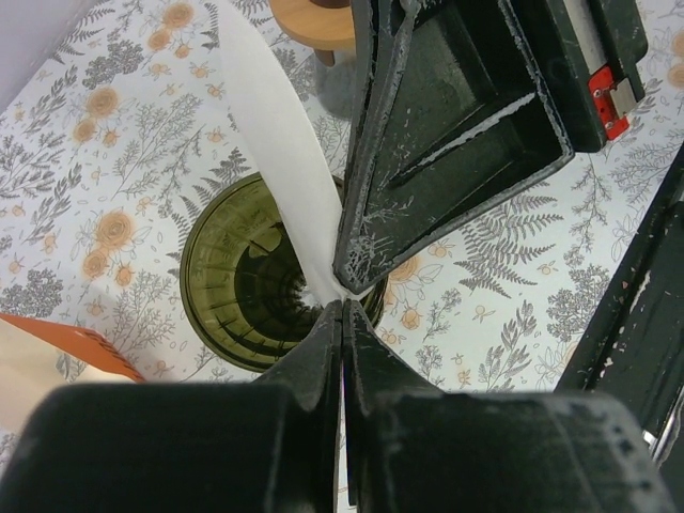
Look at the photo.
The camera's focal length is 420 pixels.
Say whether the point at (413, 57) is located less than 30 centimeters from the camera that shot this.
Yes
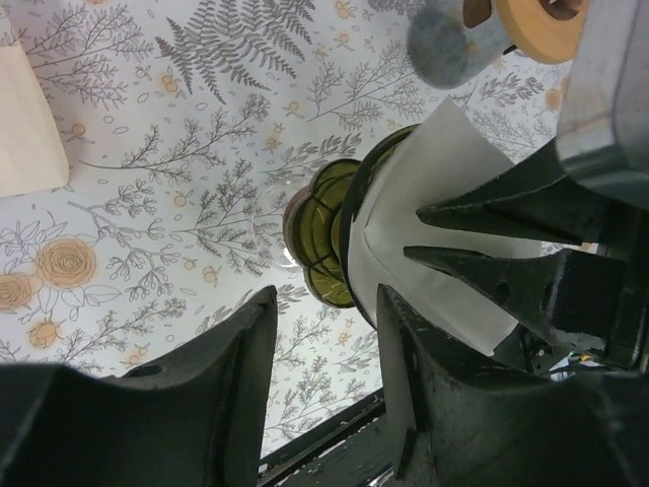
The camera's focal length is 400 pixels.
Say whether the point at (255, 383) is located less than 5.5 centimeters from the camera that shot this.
No
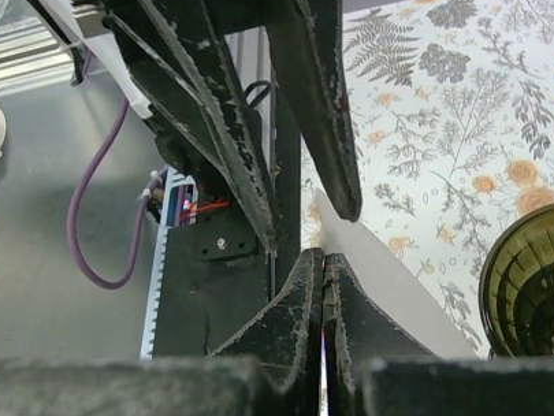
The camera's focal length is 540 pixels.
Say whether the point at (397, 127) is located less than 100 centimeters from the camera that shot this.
Yes
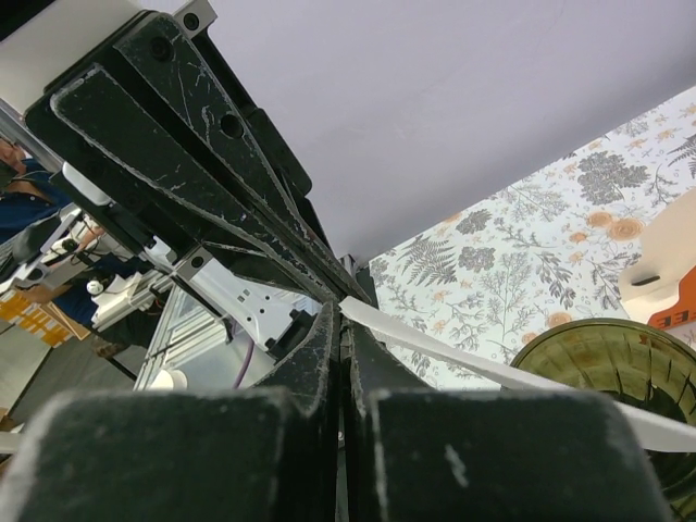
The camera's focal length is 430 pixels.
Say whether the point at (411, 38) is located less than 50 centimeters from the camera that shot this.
No
